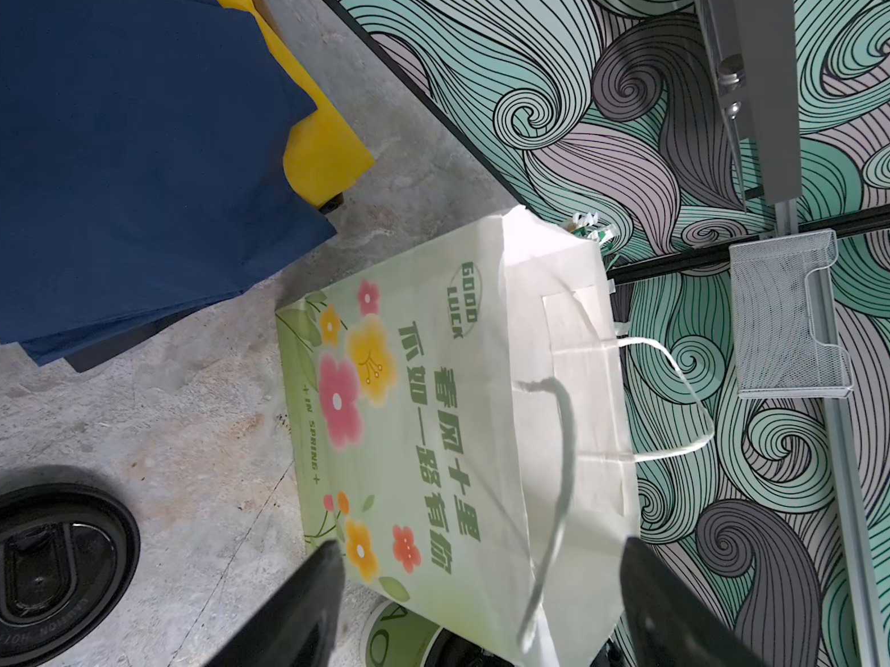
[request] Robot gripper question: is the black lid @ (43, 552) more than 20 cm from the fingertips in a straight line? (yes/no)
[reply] yes
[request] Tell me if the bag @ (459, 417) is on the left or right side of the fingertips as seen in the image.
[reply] left
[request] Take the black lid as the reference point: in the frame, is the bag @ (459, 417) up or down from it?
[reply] up
